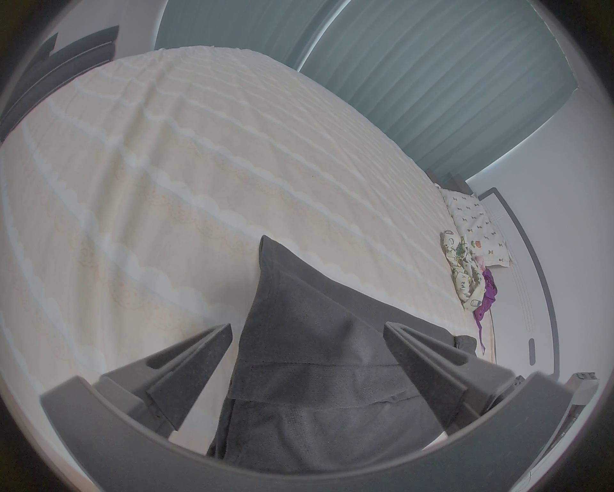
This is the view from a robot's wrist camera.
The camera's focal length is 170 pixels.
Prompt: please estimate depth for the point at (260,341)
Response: 10.7 cm.

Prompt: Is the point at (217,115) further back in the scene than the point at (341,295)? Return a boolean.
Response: True

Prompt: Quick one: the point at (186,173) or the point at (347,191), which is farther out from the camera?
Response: The point at (347,191).

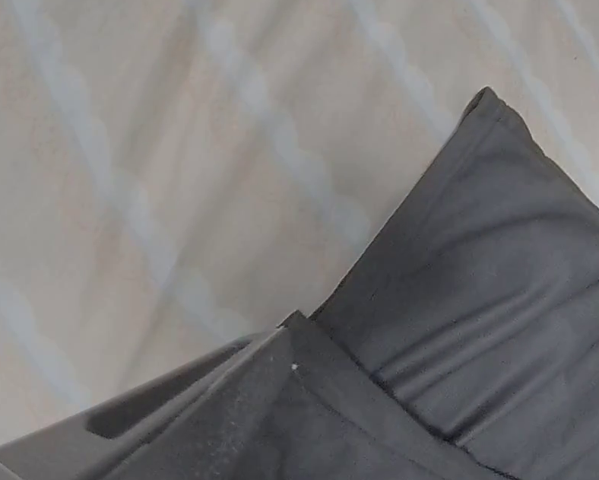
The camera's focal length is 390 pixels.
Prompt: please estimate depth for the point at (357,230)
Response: 20.3 cm.

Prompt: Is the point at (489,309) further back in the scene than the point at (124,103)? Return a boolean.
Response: True

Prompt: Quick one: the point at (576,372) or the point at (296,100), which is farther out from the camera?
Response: The point at (576,372).

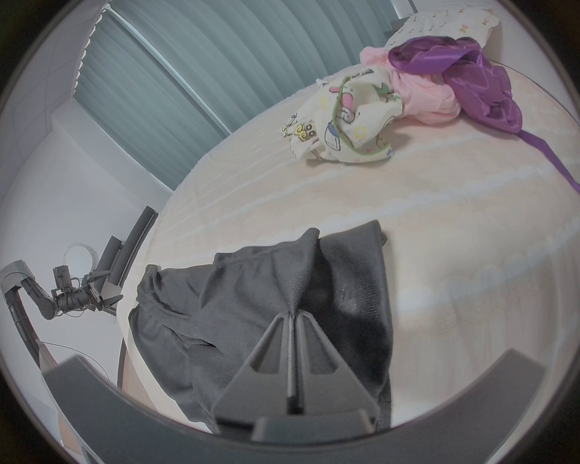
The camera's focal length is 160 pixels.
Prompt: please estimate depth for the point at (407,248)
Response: 10.0 cm.

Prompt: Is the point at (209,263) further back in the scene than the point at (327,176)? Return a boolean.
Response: True

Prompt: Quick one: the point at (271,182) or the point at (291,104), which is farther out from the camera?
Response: The point at (291,104).

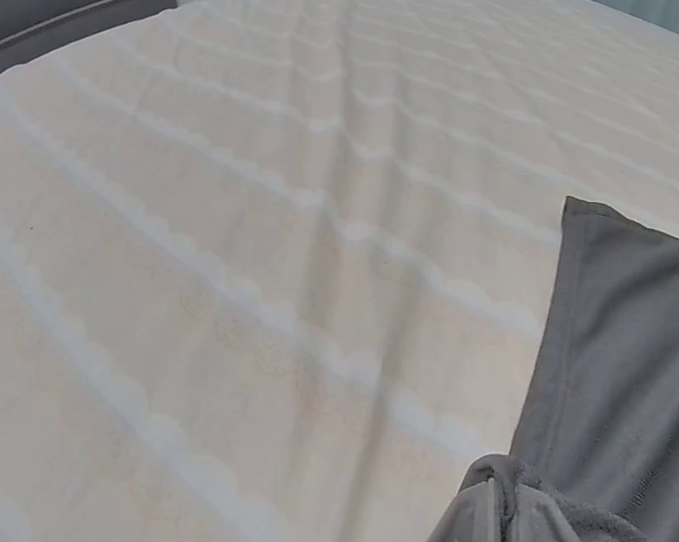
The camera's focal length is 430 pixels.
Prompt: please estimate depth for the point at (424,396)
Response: 18.7 cm.

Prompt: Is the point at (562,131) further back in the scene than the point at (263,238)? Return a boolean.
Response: True

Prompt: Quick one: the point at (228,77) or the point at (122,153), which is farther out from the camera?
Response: The point at (228,77).

